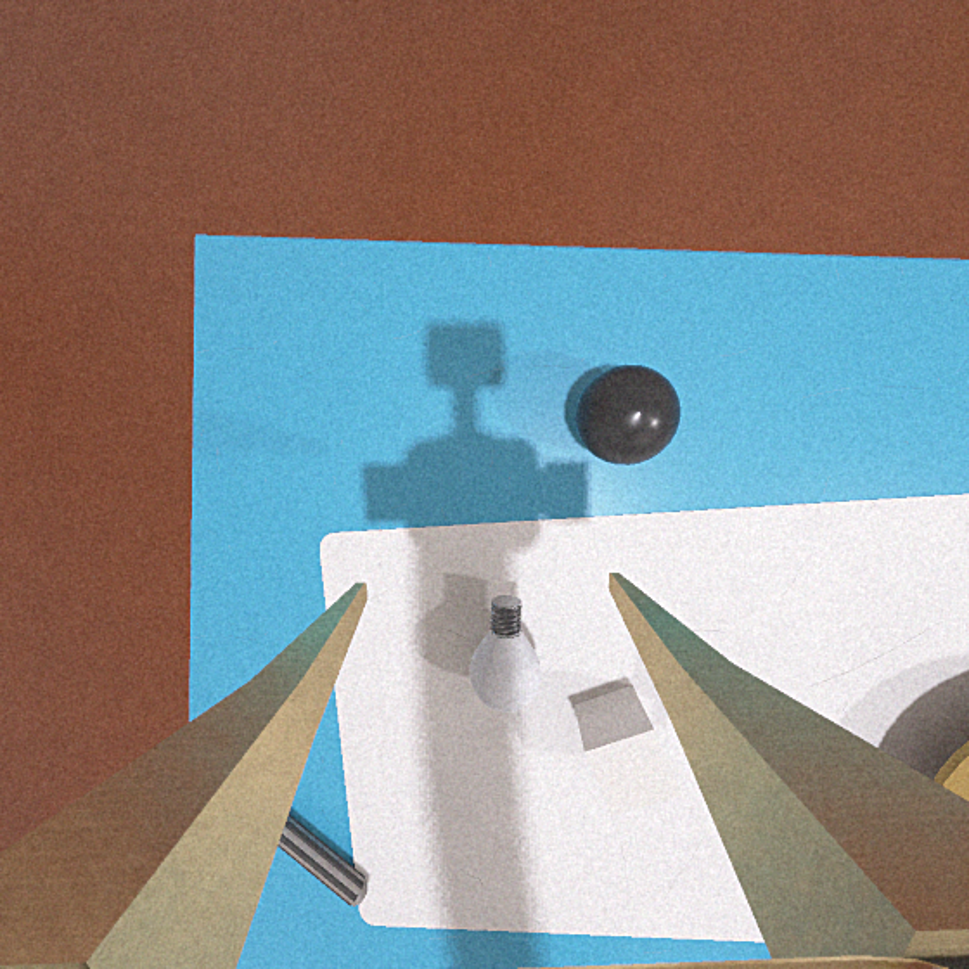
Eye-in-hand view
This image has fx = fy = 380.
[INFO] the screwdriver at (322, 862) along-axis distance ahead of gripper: 5.2 centimeters
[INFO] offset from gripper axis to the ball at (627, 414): Right 6.1 centimeters; up 4.3 centimeters
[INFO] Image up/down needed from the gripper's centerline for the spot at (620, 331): Up
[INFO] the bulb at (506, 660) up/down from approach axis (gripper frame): Down 7.9 centimeters
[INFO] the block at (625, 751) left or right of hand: Right
